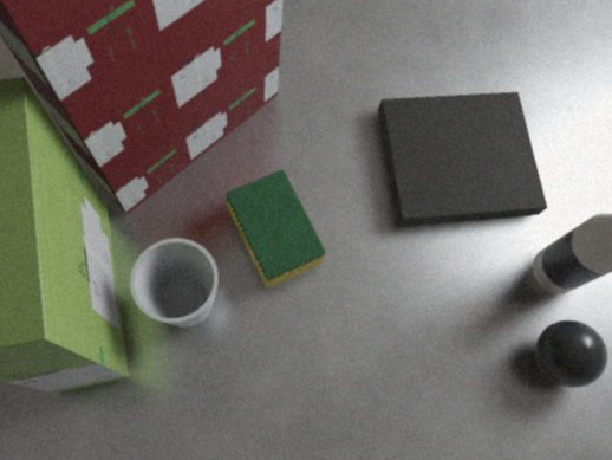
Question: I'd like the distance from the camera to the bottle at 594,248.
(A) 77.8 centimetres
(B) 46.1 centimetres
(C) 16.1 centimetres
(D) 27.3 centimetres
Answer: B

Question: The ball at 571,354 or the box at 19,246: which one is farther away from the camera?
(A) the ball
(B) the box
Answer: A

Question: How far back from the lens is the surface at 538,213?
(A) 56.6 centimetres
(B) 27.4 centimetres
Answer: A

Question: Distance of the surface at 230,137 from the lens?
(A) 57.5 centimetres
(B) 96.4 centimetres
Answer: A

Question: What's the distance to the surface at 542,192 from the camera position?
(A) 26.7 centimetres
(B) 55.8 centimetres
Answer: B

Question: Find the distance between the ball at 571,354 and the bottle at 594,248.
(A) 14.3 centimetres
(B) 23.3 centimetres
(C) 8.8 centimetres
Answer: C

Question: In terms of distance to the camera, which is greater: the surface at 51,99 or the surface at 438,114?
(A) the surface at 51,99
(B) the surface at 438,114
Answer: B

